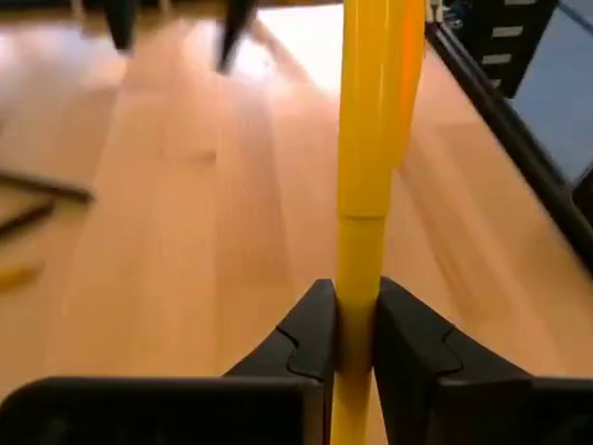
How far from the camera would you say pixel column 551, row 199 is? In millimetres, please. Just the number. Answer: 288
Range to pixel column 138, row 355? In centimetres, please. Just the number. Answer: 22.3
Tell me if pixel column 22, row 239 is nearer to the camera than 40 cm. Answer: Yes.
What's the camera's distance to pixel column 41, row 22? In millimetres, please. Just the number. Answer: 485
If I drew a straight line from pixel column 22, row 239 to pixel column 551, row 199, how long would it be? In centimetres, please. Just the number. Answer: 37.7
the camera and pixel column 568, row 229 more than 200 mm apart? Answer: Yes.
